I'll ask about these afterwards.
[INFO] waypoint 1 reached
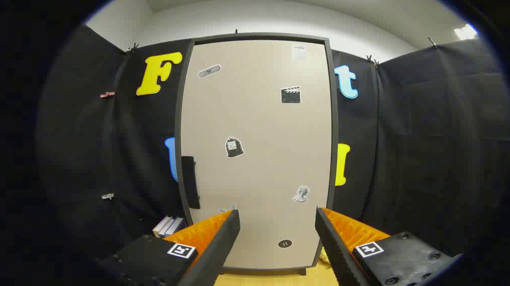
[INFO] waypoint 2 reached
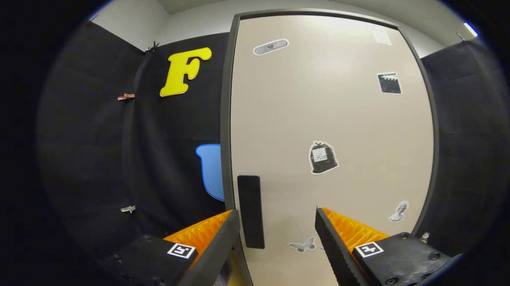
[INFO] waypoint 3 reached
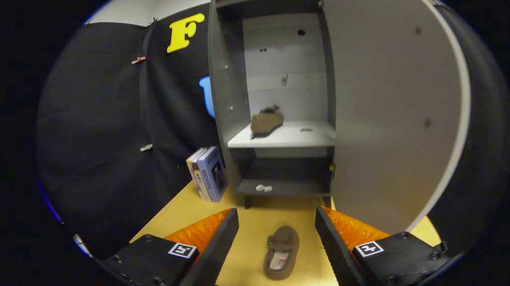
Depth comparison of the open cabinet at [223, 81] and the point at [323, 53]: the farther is the point at [323, 53].
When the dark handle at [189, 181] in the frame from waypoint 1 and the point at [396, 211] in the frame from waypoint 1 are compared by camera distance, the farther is the point at [396, 211] in the frame from waypoint 1.
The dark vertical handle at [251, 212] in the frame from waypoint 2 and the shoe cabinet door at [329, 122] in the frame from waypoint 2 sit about 0.203 m from each other.
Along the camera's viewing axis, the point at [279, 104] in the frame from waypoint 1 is 0.373 m out.
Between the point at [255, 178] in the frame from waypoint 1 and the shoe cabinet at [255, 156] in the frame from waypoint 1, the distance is 0.059 m.
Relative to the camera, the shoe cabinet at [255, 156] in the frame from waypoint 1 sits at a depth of 0.380 m.
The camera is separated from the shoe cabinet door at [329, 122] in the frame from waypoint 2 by 0.226 m.
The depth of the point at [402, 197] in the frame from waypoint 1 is 0.617 m.
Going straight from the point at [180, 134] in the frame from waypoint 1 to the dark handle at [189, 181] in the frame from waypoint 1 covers 0.137 m.
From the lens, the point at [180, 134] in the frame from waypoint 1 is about 0.391 m away.
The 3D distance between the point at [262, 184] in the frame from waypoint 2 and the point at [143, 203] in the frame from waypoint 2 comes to 0.731 m.
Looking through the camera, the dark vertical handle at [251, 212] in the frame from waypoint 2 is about 0.245 m away.
